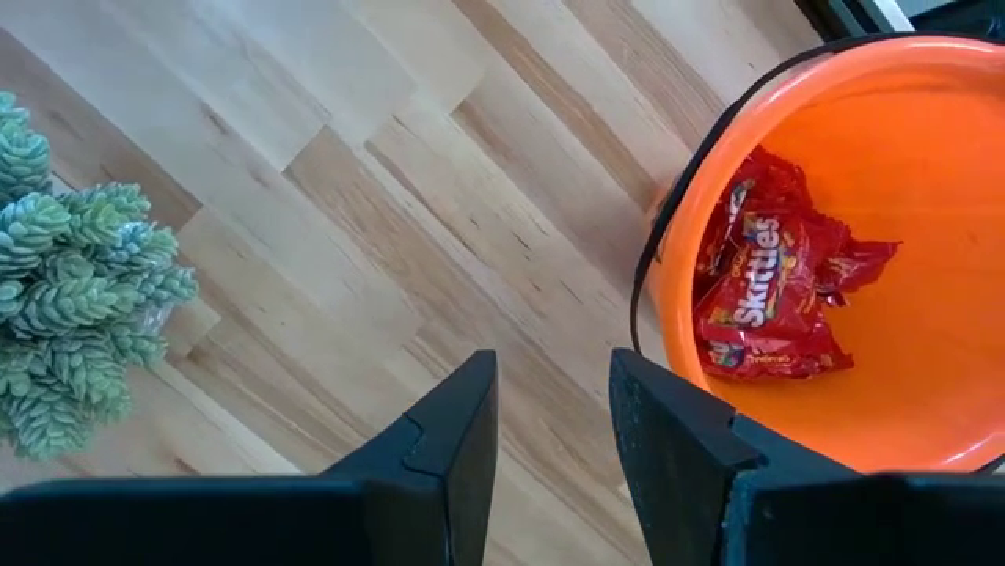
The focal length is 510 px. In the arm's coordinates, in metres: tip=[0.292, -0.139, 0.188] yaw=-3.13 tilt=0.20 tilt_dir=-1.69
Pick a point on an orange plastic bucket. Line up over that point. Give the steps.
Orange plastic bucket: at (884, 117)
Where the gripper would land: (522, 259)
Error right in the picture ≈ 0.148 m
Error up in the picture ≈ 0.071 m
Picture right, in the arm's axes = (cos(yaw), sin(yaw)) = (cos(-3.13), sin(-3.13)) = (-1.000, -0.012)
Picture up, in the arm's axes = (-sin(yaw), cos(yaw)) = (0.012, -1.000)
Move = error right × picture right + error up × picture up = 0.148 × (-1.000, -0.012) + 0.071 × (0.012, -1.000) = (-0.147, -0.073) m
Goal = tip + move = (0.292, -0.139) + (-0.147, -0.073) = (0.145, -0.212) m
Distance to move = √((-0.147)² + (-0.073)²) = 0.164 m
Lined up before the move (within 0.02 m)? 0.164 ≥ 0.02, so no
